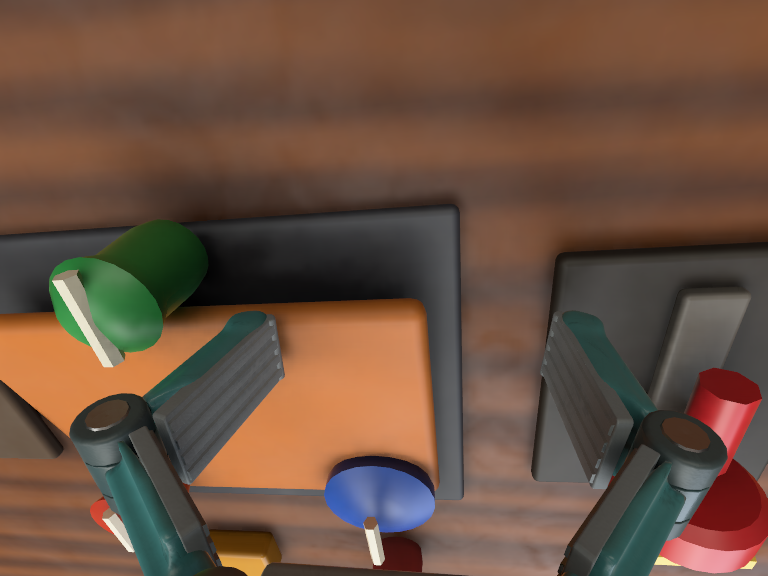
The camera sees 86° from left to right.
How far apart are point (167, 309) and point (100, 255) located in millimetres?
22

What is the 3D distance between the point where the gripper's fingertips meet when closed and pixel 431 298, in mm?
23

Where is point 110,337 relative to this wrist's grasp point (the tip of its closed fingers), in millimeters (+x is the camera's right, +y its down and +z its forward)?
(-79, -3, -24)

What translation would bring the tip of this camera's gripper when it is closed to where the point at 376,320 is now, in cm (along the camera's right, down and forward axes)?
(-0.7, -0.6, -0.8)

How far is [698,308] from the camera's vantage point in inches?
5.22

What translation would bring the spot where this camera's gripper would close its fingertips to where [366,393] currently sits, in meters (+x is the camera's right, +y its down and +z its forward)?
(-0.011, 0.023, 0.017)

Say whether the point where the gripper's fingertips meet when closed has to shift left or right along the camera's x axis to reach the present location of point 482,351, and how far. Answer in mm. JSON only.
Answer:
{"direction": "right", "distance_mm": 35}

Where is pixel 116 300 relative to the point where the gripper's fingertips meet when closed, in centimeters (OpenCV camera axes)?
(-7.5, -1.3, -2.8)

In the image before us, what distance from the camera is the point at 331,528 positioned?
24.9 centimetres

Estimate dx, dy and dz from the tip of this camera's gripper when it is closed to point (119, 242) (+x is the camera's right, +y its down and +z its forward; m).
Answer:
(-0.083, -0.030, -0.014)

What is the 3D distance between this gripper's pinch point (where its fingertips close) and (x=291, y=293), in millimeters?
47

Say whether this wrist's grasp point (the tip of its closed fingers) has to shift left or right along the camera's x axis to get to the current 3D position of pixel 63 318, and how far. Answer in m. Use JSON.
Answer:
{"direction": "left", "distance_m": 0.091}

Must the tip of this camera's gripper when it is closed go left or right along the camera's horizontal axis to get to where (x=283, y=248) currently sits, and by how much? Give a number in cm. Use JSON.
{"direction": "left", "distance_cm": 4.1}

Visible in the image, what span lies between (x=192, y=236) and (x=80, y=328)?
43 mm

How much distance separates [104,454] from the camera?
0.086 m

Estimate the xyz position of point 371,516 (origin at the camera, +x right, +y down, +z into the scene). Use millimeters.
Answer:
(-6, 103, 185)

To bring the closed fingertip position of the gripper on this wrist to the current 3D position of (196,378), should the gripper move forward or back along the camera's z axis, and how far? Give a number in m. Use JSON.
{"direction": "back", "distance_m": 0.034}

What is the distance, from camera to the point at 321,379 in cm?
14.8

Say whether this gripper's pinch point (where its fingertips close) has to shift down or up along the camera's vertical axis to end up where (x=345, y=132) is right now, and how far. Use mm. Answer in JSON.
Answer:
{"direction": "up", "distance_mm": 65}

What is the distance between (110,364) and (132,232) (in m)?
0.040
